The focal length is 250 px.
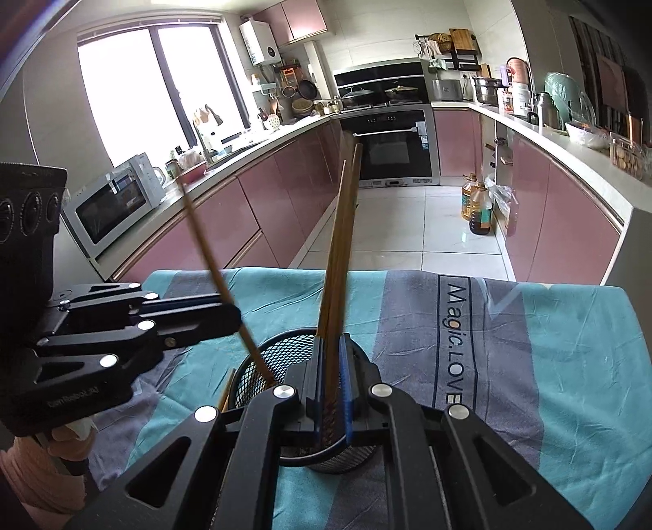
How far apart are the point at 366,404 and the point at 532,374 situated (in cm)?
19.9

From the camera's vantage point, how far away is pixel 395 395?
3.05 inches

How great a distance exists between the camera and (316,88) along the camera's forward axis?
2.108 meters

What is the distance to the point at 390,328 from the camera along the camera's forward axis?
24.8 centimetres

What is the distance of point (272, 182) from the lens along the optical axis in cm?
130.0

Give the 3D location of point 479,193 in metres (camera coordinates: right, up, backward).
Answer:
(0.962, 0.562, -1.312)

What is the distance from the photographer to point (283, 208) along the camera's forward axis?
142.6 centimetres

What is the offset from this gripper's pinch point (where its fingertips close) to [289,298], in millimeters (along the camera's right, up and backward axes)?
(-52, 15, -199)

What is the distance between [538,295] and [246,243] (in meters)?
1.139

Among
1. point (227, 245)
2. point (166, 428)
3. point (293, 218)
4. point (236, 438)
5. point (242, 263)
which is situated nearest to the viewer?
point (236, 438)

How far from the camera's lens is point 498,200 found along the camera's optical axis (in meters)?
1.150

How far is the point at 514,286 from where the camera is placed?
0.759ft

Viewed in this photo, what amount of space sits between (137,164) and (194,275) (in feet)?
2.306

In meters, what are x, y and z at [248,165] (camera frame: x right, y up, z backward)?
(-0.395, 0.580, -1.108)

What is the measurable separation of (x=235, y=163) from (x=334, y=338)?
1.154 m

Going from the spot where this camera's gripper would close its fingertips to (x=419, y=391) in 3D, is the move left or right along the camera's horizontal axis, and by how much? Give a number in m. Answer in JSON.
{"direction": "right", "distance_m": 0.079}

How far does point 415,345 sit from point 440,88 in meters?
2.300

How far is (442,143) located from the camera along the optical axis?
5.692 ft

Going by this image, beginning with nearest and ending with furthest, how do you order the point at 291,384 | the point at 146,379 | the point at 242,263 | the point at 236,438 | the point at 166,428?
the point at 236,438, the point at 291,384, the point at 166,428, the point at 146,379, the point at 242,263

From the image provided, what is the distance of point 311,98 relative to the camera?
2144mm

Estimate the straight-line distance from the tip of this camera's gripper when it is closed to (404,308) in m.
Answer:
0.152

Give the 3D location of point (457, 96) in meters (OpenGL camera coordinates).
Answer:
(1.101, 1.587, -1.477)

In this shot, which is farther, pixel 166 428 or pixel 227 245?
pixel 227 245

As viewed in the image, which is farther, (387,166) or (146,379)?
(387,166)

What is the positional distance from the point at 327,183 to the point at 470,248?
1.243 m

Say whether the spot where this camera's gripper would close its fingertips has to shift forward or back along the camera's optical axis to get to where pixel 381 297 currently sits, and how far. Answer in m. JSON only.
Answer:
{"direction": "forward", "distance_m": 0.149}

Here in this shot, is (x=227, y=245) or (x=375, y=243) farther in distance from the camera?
(x=375, y=243)
